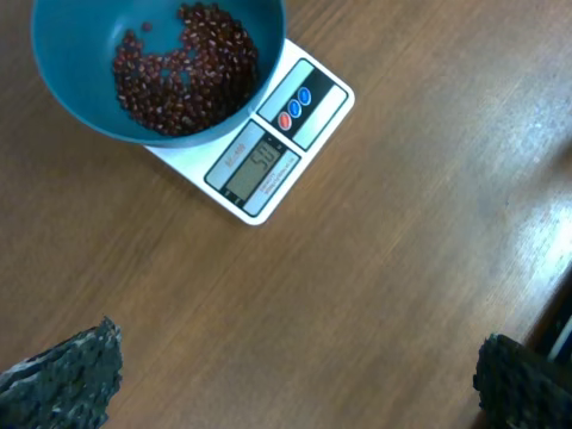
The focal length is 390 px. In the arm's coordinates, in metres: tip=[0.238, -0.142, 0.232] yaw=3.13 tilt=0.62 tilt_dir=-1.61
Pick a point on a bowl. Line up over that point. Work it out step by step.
Bowl: pixel (81, 28)
Spot straight below the gripper: (298, 300)
Error right in the image ≈ -0.167 m
Error up in the image ≈ 0.202 m
Image right, in the arm's axes = (cos(yaw), sin(yaw)) = (cos(3.13), sin(3.13)) = (-1.000, 0.012)
Image up, in the arm's axes = (-sin(yaw), cos(yaw)) = (-0.012, -1.000)
Move = error right * image right + error up * image up = -0.167 * (-1.000, 0.012) + 0.202 * (-0.012, -1.000) = (0.165, -0.204) m
New position = tip + move = (0.238, -0.142) + (0.165, -0.204) = (0.403, -0.346) m
Length of the move = sqrt(0.165^2 + (-0.204)^2) = 0.262 m
Already lined up (within 0.02 m)? 0.262 >= 0.02, so no
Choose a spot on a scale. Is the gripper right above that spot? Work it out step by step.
Scale: pixel (246, 168)
Spot straight below the gripper: (298, 300)
Error right in the image ≈ -0.046 m
Error up in the image ≈ 0.109 m
Image right, in the arm's axes = (cos(yaw), sin(yaw)) = (cos(3.13), sin(3.13)) = (-1.000, 0.012)
Image up, in the arm's axes = (-sin(yaw), cos(yaw)) = (-0.012, -1.000)
Move = error right * image right + error up * image up = -0.046 * (-1.000, 0.012) + 0.109 * (-0.012, -1.000) = (0.045, -0.110) m
New position = tip + move = (0.238, -0.142) + (0.045, -0.110) = (0.283, -0.252) m
Length of the move = sqrt(0.045^2 + (-0.110)^2) = 0.119 m
Lined up (within 0.02 m)? 0.119 >= 0.02, so no
